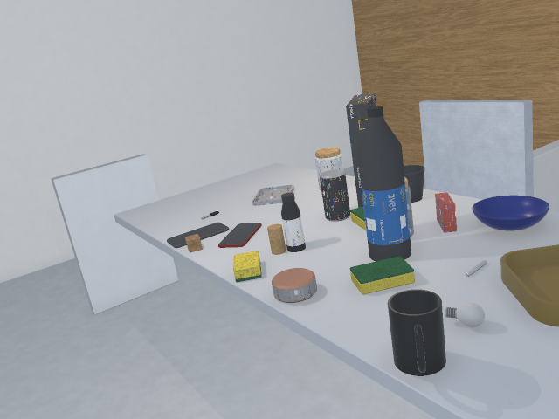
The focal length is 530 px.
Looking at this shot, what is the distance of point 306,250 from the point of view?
1207mm

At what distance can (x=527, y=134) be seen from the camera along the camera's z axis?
215.1cm

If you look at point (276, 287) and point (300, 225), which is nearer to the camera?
point (276, 287)

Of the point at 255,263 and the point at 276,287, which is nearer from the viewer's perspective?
the point at 276,287

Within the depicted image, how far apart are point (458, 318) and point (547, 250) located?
0.859ft

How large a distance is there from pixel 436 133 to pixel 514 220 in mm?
1506

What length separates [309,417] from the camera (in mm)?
1782

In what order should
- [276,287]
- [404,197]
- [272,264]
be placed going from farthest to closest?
[272,264]
[404,197]
[276,287]

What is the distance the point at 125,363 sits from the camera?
2.292 m

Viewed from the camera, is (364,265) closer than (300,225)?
Yes

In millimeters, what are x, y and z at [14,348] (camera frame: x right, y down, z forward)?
(-1299, 683, 2584)

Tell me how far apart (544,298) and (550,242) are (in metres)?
0.235

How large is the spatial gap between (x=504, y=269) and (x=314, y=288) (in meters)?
0.336

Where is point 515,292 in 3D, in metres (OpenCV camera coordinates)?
(0.391, 0.138, 0.871)

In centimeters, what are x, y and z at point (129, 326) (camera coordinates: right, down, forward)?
(-74.0, 58.0, 260.3)

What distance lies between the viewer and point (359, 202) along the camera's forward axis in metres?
1.379

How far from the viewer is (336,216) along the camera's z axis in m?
1.350

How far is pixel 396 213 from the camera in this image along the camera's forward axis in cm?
104.5

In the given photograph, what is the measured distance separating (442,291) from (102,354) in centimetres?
189.2

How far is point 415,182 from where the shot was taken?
137.4 cm

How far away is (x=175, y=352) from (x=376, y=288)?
1.560 meters

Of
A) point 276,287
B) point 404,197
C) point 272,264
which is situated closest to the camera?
point 276,287

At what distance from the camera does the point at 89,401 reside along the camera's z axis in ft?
6.789
